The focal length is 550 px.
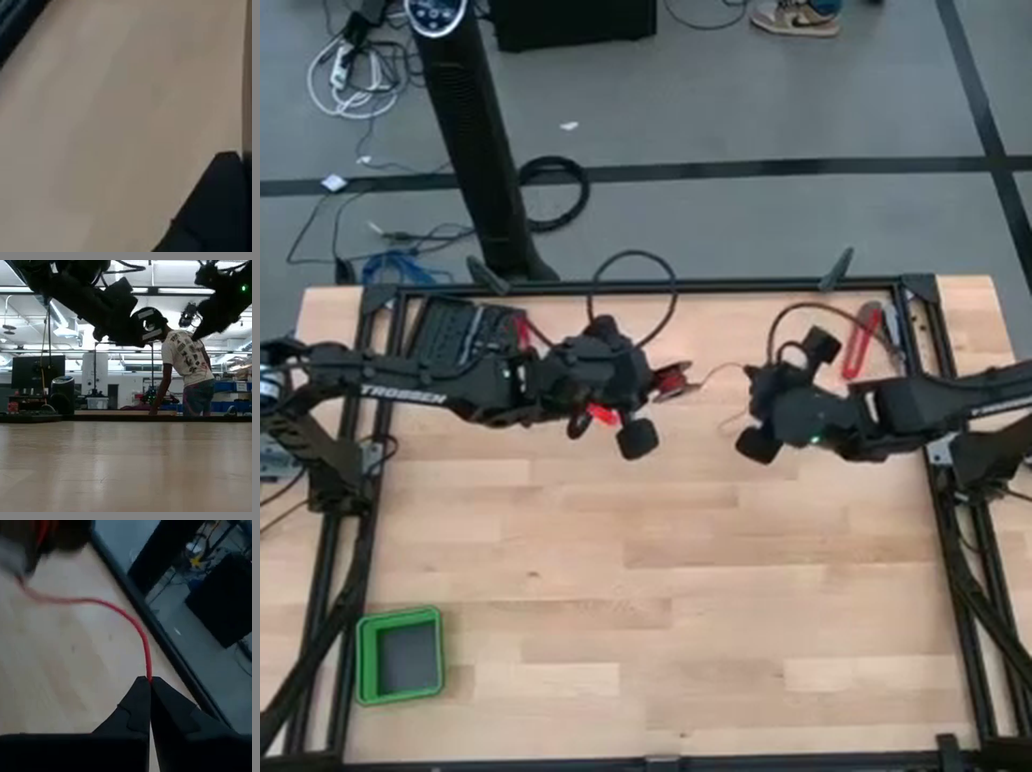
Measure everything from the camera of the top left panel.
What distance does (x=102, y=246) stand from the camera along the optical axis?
30.4cm

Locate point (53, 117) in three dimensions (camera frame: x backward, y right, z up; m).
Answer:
(-0.371, -0.046, 0.006)

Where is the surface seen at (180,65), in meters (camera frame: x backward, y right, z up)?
(-0.367, 0.037, 0.041)

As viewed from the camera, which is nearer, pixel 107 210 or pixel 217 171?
pixel 217 171

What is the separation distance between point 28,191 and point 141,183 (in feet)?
0.228

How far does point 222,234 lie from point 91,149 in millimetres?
276

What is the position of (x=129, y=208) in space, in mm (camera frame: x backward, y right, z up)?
(-312, 3, -46)

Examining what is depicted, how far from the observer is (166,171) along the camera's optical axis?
319 mm

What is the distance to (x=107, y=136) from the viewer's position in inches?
13.72

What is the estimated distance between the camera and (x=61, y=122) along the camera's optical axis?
0.367 meters

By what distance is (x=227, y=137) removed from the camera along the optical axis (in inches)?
12.62

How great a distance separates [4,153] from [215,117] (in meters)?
0.137

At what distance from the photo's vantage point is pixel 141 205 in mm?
311

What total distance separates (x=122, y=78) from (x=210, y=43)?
0.213 feet

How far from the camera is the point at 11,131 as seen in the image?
37.4cm

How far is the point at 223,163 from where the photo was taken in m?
0.099

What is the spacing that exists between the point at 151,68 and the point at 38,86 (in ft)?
0.267

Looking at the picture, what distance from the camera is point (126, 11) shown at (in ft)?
1.368

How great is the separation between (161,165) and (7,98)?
132mm
